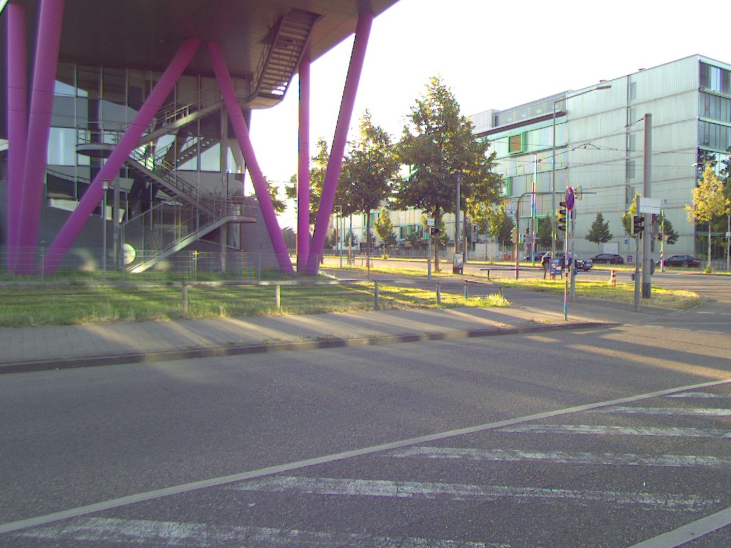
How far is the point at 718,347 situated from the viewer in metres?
9.45

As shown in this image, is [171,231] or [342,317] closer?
[342,317]

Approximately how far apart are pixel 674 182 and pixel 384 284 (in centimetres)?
6513

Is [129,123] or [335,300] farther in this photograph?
[129,123]

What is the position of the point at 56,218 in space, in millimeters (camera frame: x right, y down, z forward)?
(-17455, -3062, 33492)

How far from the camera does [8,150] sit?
26.5m

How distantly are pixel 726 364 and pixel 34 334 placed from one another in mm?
10728

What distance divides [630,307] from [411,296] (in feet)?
22.0

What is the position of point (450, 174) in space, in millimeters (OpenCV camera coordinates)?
(5834, -6587, 38603)

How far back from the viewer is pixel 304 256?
33290 millimetres

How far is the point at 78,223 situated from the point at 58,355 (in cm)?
2856

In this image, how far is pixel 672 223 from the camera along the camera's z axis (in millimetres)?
73135

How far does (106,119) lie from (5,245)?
7.32 m

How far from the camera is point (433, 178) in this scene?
36.8 meters

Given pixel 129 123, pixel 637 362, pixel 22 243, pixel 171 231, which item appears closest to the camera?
pixel 637 362

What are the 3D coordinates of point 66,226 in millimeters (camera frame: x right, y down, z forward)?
(-13956, -2174, 27718)

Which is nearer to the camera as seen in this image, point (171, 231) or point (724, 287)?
point (724, 287)

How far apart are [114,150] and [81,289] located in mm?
10775

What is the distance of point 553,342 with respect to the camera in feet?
33.2

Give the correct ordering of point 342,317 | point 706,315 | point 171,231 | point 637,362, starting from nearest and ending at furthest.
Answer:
point 637,362 → point 342,317 → point 706,315 → point 171,231

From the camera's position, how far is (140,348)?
8.96m

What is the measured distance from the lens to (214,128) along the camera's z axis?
3584 centimetres

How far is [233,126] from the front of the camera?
31172 millimetres
